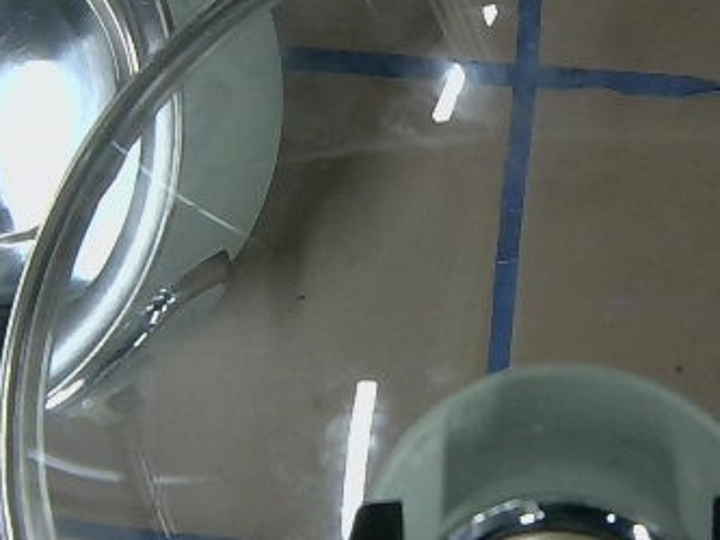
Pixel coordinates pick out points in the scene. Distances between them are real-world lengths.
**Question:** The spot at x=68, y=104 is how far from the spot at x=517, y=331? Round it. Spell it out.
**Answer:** eight inches

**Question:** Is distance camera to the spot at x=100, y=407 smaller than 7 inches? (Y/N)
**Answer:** N

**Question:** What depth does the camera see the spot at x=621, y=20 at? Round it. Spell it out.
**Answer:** sixteen inches

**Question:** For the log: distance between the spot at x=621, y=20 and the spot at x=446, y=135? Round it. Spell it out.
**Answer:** four inches

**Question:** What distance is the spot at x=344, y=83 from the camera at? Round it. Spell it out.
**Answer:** sixteen inches

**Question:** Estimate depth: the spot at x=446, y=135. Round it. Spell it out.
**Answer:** seventeen inches

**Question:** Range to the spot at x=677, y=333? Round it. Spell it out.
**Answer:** seventeen inches

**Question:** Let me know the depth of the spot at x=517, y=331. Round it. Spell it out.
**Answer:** eighteen inches

